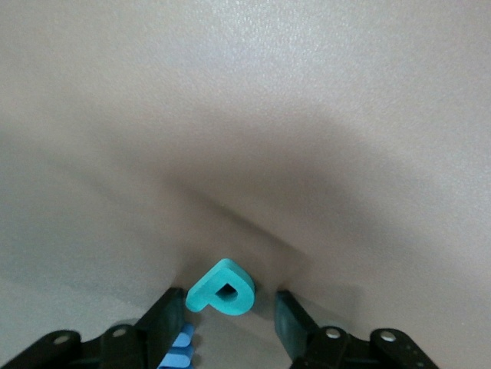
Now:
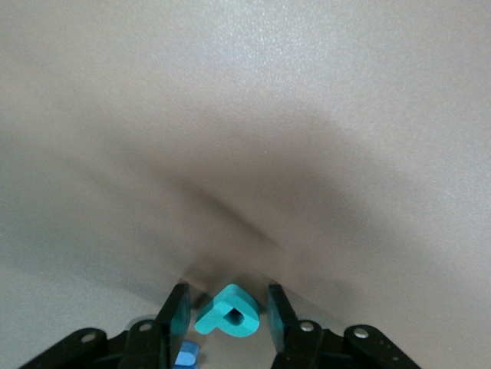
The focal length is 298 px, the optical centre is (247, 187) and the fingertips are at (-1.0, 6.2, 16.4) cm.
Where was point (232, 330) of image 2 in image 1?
[226, 307]
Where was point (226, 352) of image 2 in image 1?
[220, 332]
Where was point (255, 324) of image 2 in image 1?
[250, 301]
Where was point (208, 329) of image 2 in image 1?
[199, 306]
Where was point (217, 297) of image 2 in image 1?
[210, 272]
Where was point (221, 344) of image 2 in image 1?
[214, 323]
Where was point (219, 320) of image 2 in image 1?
[211, 297]
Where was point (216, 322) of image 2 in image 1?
[208, 299]
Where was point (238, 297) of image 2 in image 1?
[232, 271]
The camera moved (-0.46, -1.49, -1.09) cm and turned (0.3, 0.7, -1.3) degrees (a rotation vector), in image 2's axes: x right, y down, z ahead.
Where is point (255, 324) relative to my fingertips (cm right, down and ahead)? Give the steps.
Same point in image 1: (250, 301)
Lens distortion: small
Corrected for the turn = (250, 301) rotated by (-0.3, -0.7, 1.3) degrees = (244, 303)
Parallax in y = 303 - 324 = -21 px
Pixels from centre = 303 - 187 = 116 px
Depth = (focal length * move down - pixels from centre * move ahead) / parallax = (298 * (-1.49) - 116 * (-1.09)) / (-21) = (-444.02 - (-126.44)) / (-21) = -317.58 / (-21) = 15.1 cm
Right of the camera = (x - centre x) * depth / focal length = (255 - 247) * 15.1 / 298 = 0.4 cm
Down from the camera = (y - centre y) * depth / focal length = (324 - 187) * 15.1 / 298 = 6.9 cm
Offset = (right, down, depth) - fingertips = (0.4, 6.9, 15.1) - (-1.0, 6.2, 16.4) = (1.4, 0.7, -1.3) cm
If I closed now, would that point be between the fingertips? yes
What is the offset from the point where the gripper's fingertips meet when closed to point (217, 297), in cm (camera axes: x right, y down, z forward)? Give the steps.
Same point in image 1: (210, 272)
Lens distortion: small
Corrected for the turn = (210, 272) rotated by (-0.3, -0.7, 1.3) degrees = (204, 273)
Parallax in y = 273 - 297 = -24 px
Pixels from centre = 273 - 187 = 86 px
Depth = (focal length * move down - pixels from centre * move ahead) / parallax = (298 * (-1.49) - 86 * (-1.09)) / (-24) = (-444.02 - (-93.74)) / (-24) = -350.28 / (-24) = 14.6 cm
Right of the camera = (x - centre x) * depth / focal length = (217 - 247) * 14.6 / 298 = -1.5 cm
Down from the camera = (y - centre y) * depth / focal length = (297 - 187) * 14.6 / 298 = 5.4 cm
Offset = (right, down, depth) - fingertips = (-1.5, 5.4, 14.6) - (-1.0, 6.2, 16.4) = (-0.5, -0.8, -1.8) cm
If I closed now, would that point be between the fingertips? maybe
